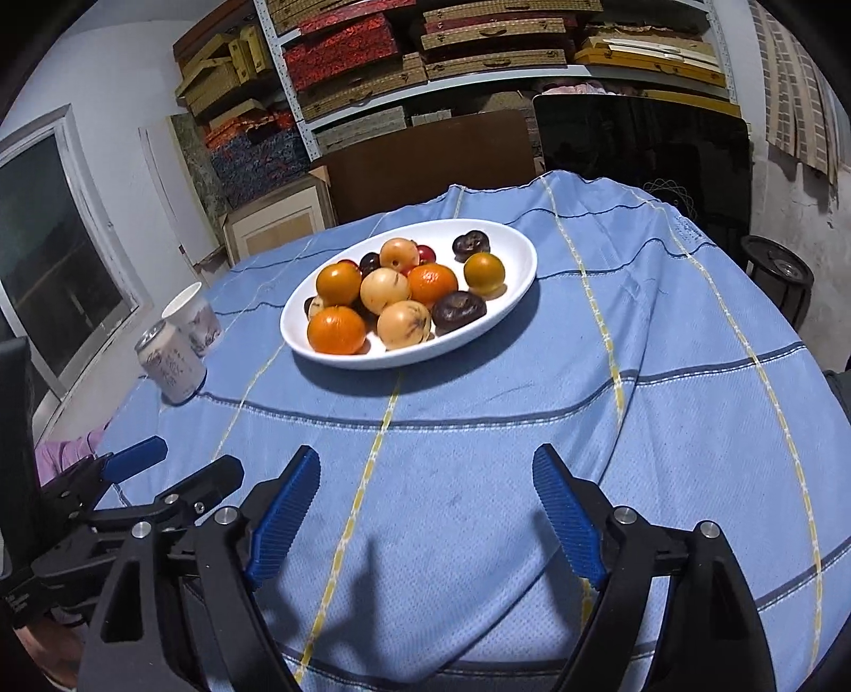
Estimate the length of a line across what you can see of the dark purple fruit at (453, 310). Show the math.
Actual span: about 4.1 cm
Edge pixels: (433, 321), (480, 298)
Apparent span = sqrt((480 - 433)^2 + (321 - 298)^2) = 52 px
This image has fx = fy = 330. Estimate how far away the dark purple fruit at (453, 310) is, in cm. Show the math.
Distance = focal length * actual span / apparent span = 330 * 4.1 / 52 = 26.0 cm
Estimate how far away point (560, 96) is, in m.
0.77
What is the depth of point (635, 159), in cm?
186.3
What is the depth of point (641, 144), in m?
1.73
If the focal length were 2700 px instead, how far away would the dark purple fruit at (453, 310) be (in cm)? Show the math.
Distance = focal length * actual span / apparent span = 2700 * 4.1 / 52 = 212.9 cm
